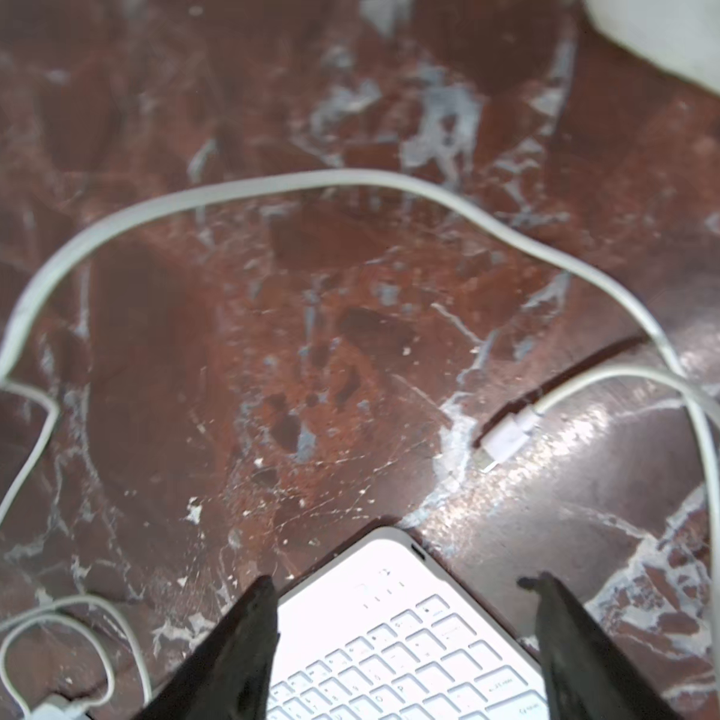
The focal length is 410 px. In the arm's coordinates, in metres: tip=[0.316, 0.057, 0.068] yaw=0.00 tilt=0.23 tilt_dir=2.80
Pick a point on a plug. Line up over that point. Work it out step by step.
Plug: pixel (504, 435)
Spot straight below the gripper: (443, 441)
Offset right in the image ≈ 0.022 m
Offset up in the image ≈ 0.008 m
Image right, in the arm's axes = (cos(yaw), sin(yaw)) = (cos(0.00), sin(0.00)) = (1.000, 0.000)
Image up, in the arm's axes = (-sin(yaw), cos(yaw)) = (0.000, 1.000)
Move = offset right · image right + offset up · image up = 0.022 · (1.000, 0.000) + 0.008 · (0.000, 1.000) = (0.022, 0.008) m
Goal = tip + move = (0.316, 0.057) + (0.022, 0.008) = (0.338, 0.065) m
Length of the move = √(0.022² + 0.008²) = 0.023 m
Lined up to begin with (within 0.02 m)? 0.023 ≥ 0.02, so no
